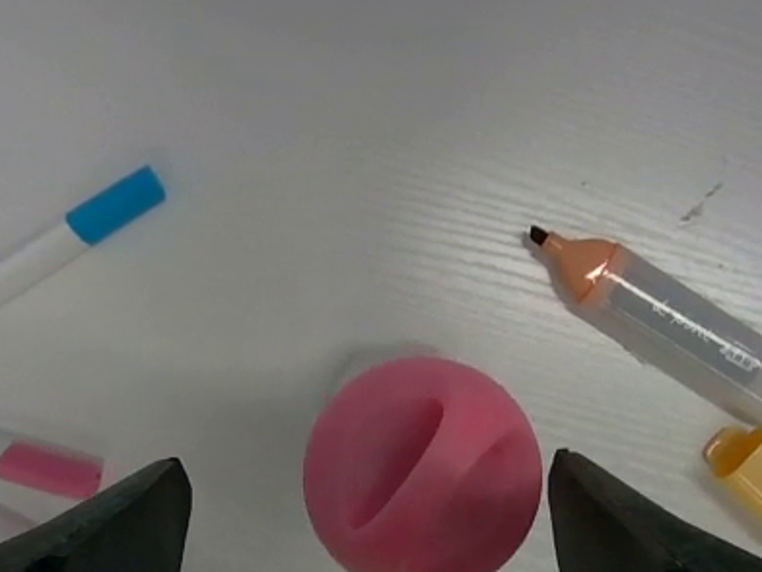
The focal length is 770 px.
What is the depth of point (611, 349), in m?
0.252
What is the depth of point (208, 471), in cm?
25.0
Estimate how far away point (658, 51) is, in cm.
24.9
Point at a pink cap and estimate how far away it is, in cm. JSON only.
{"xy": [422, 460], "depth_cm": 12.2}
